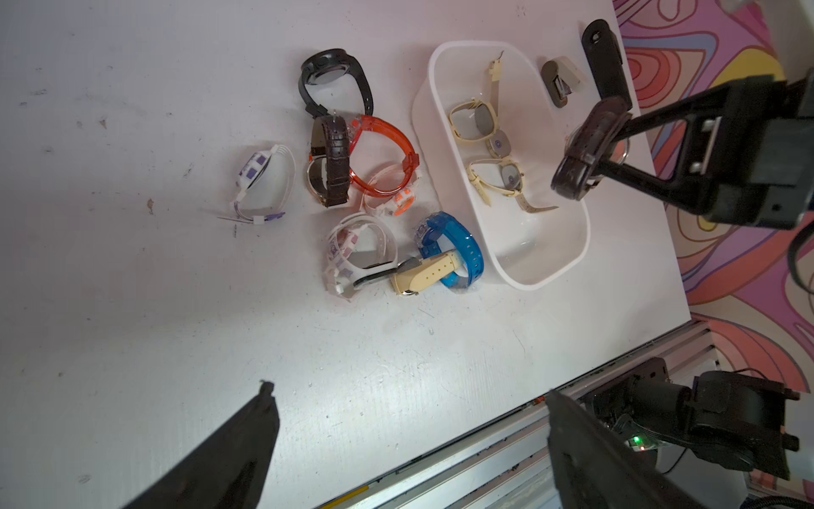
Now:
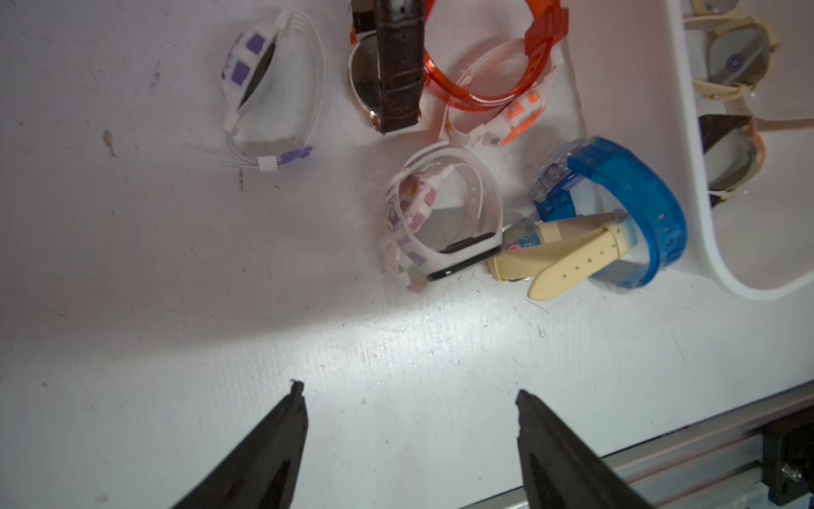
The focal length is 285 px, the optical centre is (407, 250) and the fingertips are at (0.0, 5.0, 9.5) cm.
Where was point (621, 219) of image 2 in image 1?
[453, 250]
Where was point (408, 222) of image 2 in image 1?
[342, 252]
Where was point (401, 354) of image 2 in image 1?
[338, 348]
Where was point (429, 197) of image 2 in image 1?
[353, 239]
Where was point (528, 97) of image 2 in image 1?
[404, 191]
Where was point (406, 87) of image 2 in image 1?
[340, 184]
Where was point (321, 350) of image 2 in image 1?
[280, 344]
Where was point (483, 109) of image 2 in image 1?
[382, 196]
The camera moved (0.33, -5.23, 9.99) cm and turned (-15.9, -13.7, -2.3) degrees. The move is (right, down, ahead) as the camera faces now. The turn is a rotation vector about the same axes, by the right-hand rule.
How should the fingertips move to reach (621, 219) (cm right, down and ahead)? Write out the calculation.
In image 1: (453, 250)
Lens distortion: small
Corrected for the turn = (453, 250) rotated by (15.9, 13.7, 2.3) degrees = (533, 169)
Parallax in x = 533 - 621 = -88 px
Pixels from centre = 533 - 407 = 126 px
Depth = (focal length * move right - pixels from centre * move ahead) / parallax = (285 * 0.33 - 126 * 9.99) / (-88) = (94.05 - 1258.74) / (-88) = -1164.69 / (-88) = 13.2 cm
Right of the camera = (x - centre x) * depth / focal length = (621 - 407) * 13.2 / 285 = 9.9 cm
Down from the camera = (y - centre y) * depth / focal length = (219 - 250) * 13.2 / 285 = -1.4 cm
Offset = (right, down, depth) - fingertips = (9.9, -1.4, 13.2) - (0.0, 5.0, 9.5) = (9.9, -6.4, 3.7) cm
Between the fingers? no
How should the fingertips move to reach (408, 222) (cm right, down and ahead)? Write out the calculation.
In image 1: (342, 252)
Lens distortion: small
Corrected for the turn = (342, 252) rotated by (15.9, 13.7, 2.3) degrees = (412, 170)
Parallax in y = 170 - 222 = -52 px
Pixels from centre = 170 - 250 = -80 px
Depth = (focal length * move down - pixels from centre * move ahead) / parallax = (285 * (-5.23) - (-80) * 9.99) / (-52) = (-1490.55 - (-799.2)) / (-52) = -691.35 / (-52) = 13.3 cm
Right of the camera = (x - centre x) * depth / focal length = (408 - 407) * 13.3 / 285 = 0.0 cm
Down from the camera = (y - centre y) * depth / focal length = (222 - 250) * 13.3 / 285 = -1.3 cm
Offset = (right, down, depth) - fingertips = (0.0, -1.3, 13.3) - (0.0, 5.0, 9.5) = (0.0, -6.3, 3.8) cm
Between the fingers? no
